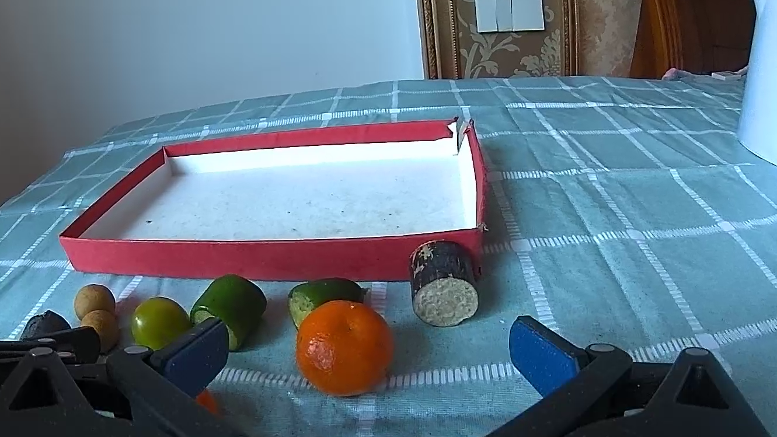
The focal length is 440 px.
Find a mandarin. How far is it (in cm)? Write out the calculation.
Position in the image: (343, 340)
Endpoints: (296, 343), (392, 354)
Span in the image = sqrt((392 - 296)^2 + (354 - 343)^2) = 97 px
Real span: about 4.3 cm
Depth = focal length * real span / span in the image = 440 * 4.3 / 97 = 19.5 cm
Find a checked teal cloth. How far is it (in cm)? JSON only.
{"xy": [635, 227], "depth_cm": 27.6}
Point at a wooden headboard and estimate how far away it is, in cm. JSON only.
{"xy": [696, 9], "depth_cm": 87.9}
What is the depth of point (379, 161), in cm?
41.0
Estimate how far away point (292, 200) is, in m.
0.36
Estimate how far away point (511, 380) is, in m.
0.18
